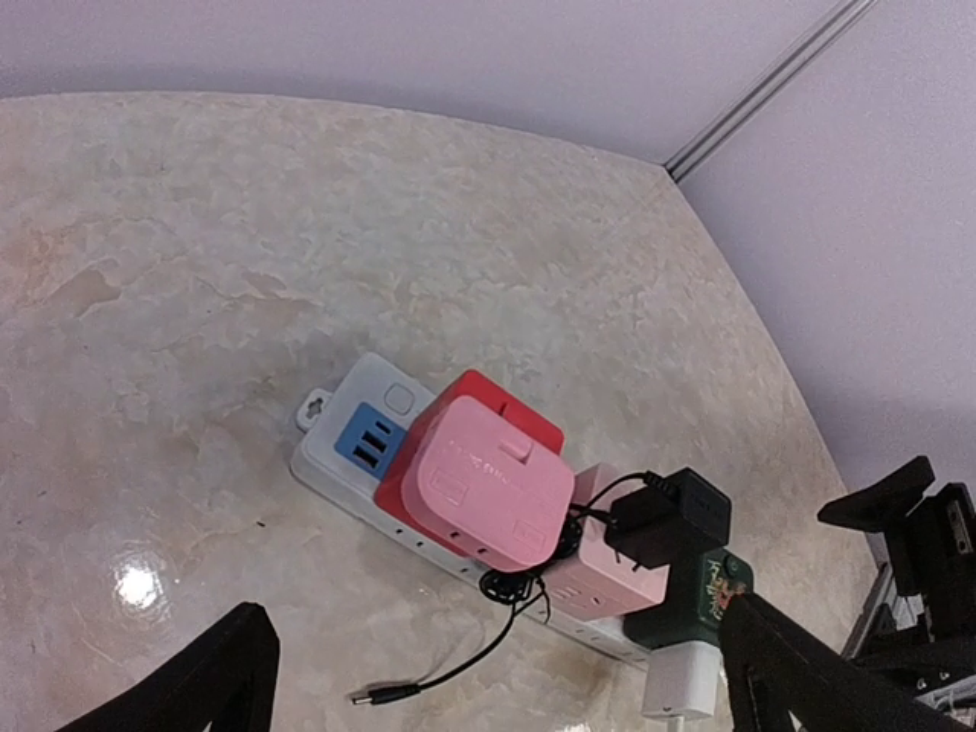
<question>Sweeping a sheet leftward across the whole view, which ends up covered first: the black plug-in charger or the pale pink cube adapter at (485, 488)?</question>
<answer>The black plug-in charger</answer>
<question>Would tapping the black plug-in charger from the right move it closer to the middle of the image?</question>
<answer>Yes</answer>
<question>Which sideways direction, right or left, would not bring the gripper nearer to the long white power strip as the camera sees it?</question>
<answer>Right</answer>
